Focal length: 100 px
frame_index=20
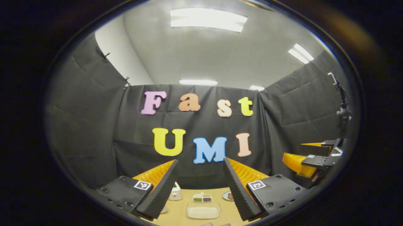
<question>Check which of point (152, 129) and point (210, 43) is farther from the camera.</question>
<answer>point (210, 43)</answer>
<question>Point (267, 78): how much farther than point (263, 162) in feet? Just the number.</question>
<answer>6.3</answer>
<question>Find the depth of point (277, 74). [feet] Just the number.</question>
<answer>7.9</answer>
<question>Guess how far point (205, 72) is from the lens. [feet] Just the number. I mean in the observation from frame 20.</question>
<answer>9.2</answer>
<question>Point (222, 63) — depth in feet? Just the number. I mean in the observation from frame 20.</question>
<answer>7.8</answer>
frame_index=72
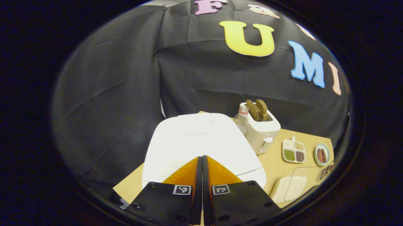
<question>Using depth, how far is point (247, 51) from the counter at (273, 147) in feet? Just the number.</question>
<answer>2.1</answer>
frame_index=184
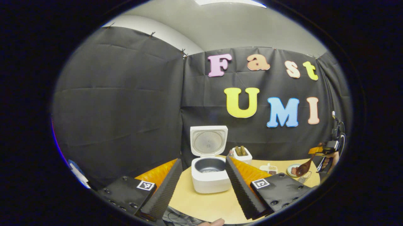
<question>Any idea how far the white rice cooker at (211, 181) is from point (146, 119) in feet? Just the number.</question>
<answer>2.5</answer>
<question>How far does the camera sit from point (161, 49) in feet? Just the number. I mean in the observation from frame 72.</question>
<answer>2.0</answer>
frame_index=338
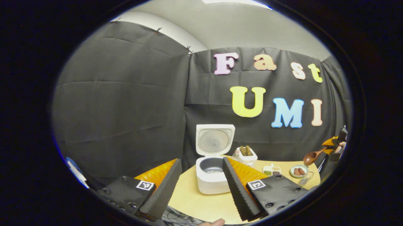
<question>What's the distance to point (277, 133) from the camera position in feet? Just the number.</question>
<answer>2.6</answer>
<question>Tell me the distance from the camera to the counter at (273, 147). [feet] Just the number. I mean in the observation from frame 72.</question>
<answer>1.3</answer>
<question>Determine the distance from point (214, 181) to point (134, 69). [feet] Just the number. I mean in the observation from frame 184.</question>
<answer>3.6</answer>
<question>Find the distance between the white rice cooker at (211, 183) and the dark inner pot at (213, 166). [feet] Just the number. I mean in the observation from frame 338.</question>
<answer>0.9</answer>
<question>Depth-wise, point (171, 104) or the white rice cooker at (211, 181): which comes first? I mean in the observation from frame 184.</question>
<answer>white rice cooker at (211, 181)</answer>
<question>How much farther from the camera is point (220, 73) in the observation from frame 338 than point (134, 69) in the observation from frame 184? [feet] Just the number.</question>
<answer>1.4</answer>
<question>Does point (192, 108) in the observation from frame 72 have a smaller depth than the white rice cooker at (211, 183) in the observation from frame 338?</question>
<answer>no</answer>
